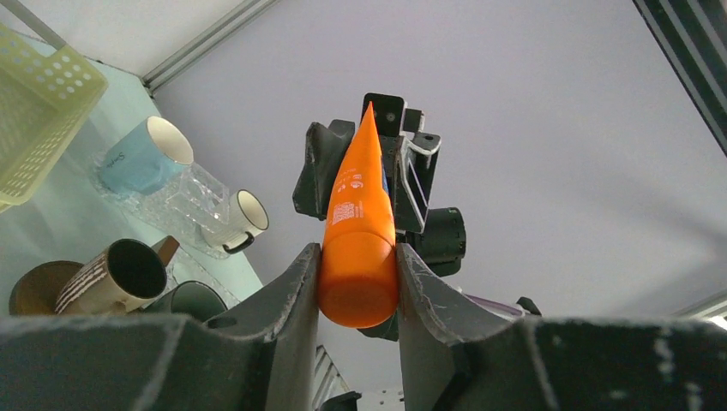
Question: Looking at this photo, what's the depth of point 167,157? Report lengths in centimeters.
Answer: 51.3 centimeters.

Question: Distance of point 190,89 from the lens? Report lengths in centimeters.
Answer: 85.1 centimeters.

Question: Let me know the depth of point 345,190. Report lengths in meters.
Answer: 0.164 meters.

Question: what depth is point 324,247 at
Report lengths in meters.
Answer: 0.141 meters.

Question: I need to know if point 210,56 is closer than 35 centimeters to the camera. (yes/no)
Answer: No.

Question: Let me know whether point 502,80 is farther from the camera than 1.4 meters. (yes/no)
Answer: No.

